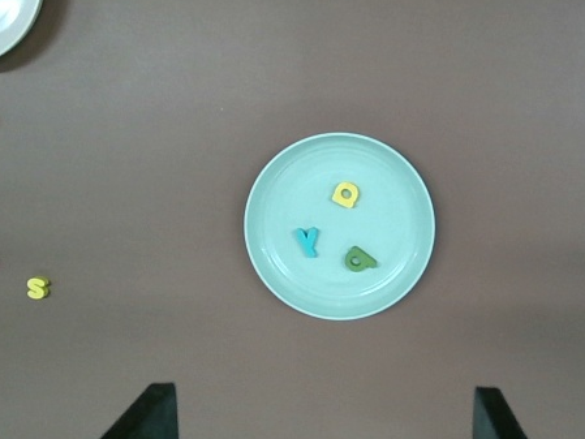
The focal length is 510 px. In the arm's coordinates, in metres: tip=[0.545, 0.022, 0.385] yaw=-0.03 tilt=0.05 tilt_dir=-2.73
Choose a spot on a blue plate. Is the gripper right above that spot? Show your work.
Blue plate: pixel (312, 270)
Going straight down, the gripper lands at: (364, 221)
Error right in the image ≈ -0.057 m
Error up in the image ≈ -0.054 m
Image right, in the arm's axes = (cos(yaw), sin(yaw)) = (cos(-0.03), sin(-0.03)) = (1.000, -0.030)
Image up, in the arm's axes = (-sin(yaw), cos(yaw)) = (0.030, 1.000)
Move = error right · image right + error up · image up = -0.057 · (1.000, -0.030) + (-0.054) · (0.030, 1.000) = (-0.059, -0.052) m
Goal = tip + move = (0.545, 0.022) + (-0.059, -0.052) = (0.486, -0.030) m
Length of the move = √((-0.059)² + (-0.052)²) = 0.079 m
Lined up (within 0.02 m)? 0.079 ≥ 0.02, so no
